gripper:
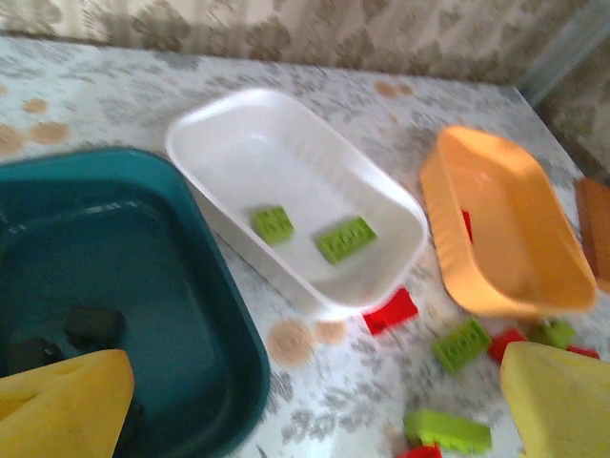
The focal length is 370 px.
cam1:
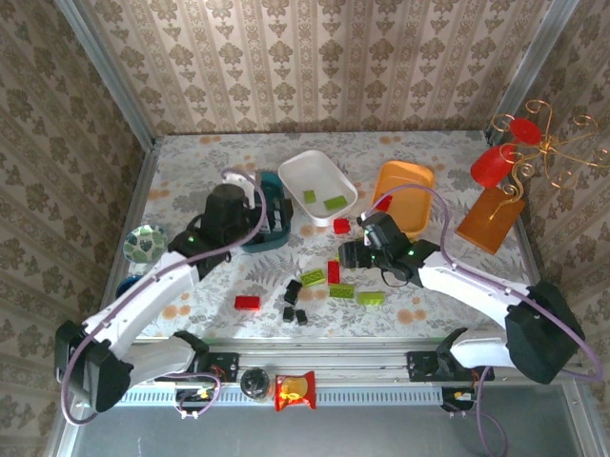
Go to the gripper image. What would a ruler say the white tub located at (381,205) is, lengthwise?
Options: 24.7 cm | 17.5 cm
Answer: 24.7 cm
